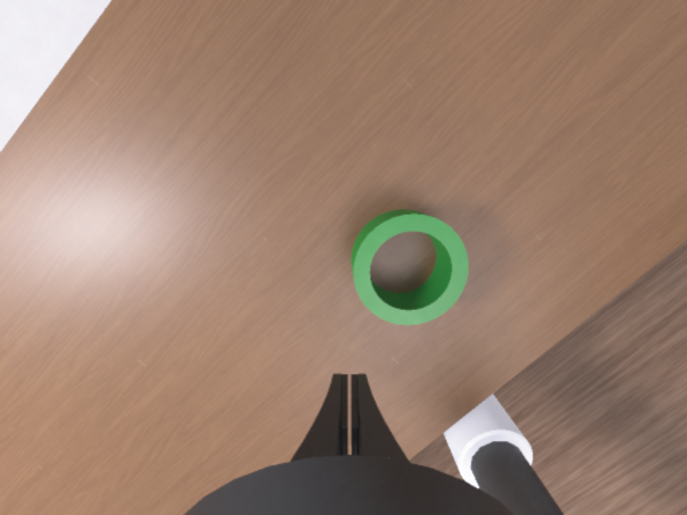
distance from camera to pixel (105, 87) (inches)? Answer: 11.5 inches.
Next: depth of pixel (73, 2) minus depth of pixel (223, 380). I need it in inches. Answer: 16.8 inches.
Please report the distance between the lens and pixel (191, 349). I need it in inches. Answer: 14.0 inches.
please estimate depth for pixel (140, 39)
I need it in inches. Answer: 11.1 inches.
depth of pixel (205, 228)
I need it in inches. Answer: 12.7 inches.
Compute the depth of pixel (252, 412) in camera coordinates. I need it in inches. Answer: 14.8 inches.
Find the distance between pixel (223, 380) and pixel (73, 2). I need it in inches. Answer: 41.3 inches.
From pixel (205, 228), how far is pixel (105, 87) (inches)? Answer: 6.1 inches.
